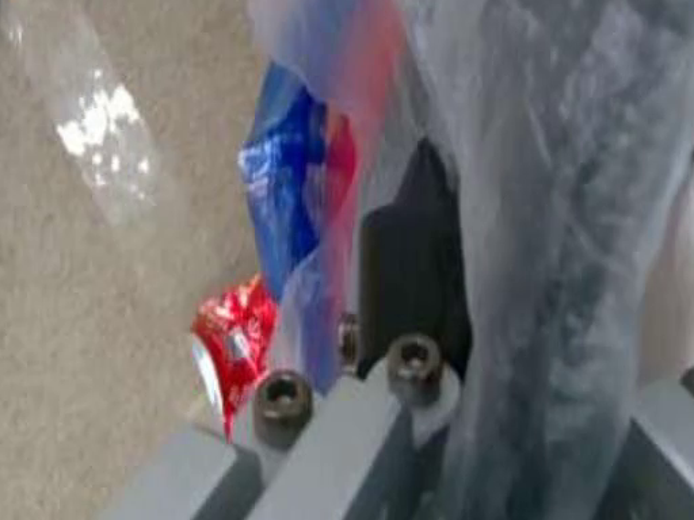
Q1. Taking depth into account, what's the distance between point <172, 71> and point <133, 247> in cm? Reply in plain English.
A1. A straight line from point <172, 71> to point <133, 247> would be 8.0 centimeters long.

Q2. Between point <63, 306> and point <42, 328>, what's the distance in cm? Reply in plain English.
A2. The segment joining point <63, 306> and point <42, 328> has a length of 1.4 centimeters.

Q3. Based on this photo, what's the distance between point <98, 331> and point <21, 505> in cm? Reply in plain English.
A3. Point <21, 505> lies at a distance from point <98, 331> of about 8.3 centimeters.

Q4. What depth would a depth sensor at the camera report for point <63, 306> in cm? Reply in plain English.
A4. From where the picture was taken, point <63, 306> is about 38.3 centimeters away.

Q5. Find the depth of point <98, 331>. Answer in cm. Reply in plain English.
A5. From where the picture was taken, point <98, 331> is about 38.6 centimeters away.

